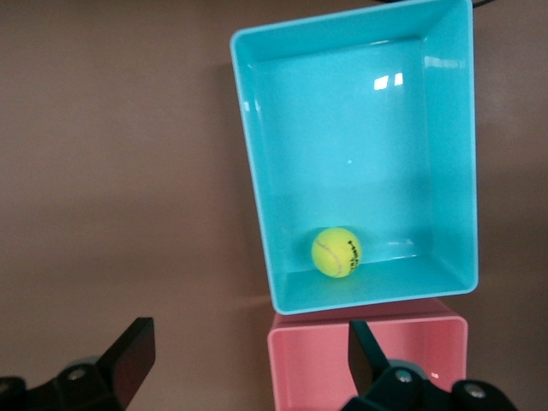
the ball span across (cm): 6
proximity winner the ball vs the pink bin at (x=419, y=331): ball
